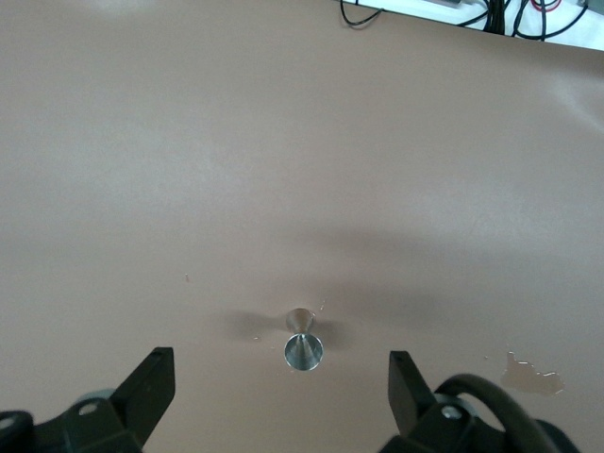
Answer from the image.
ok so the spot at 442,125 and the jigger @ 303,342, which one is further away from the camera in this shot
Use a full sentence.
In terms of distance to the camera, between the spot at 442,125 and the jigger @ 303,342 the larger belongs to the spot at 442,125.
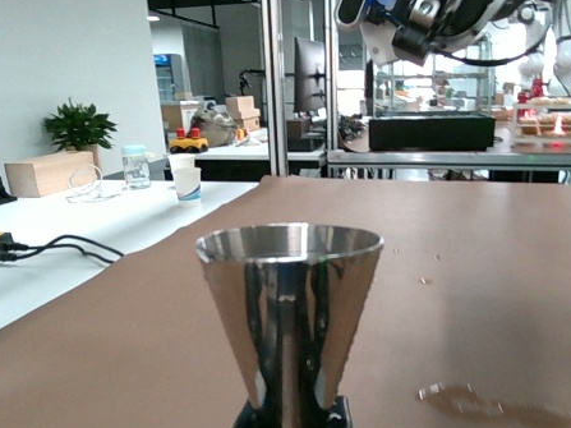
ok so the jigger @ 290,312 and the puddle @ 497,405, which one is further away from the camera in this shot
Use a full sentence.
In terms of distance to the camera, between the jigger @ 290,312 and the puddle @ 497,405 the larger belongs to the puddle.
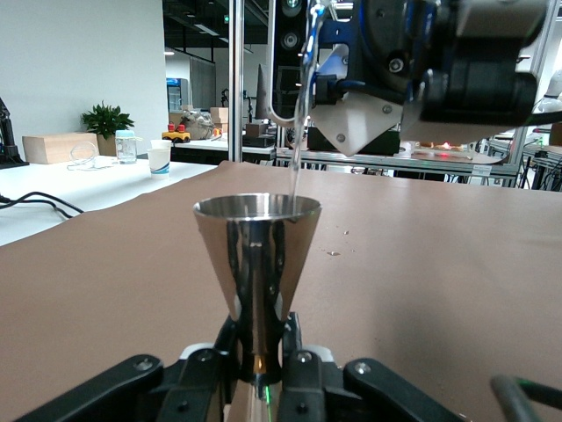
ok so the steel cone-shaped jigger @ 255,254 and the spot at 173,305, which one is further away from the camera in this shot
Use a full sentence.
In terms of distance to the camera, between the steel cone-shaped jigger @ 255,254 and the spot at 173,305 the larger belongs to the spot at 173,305.
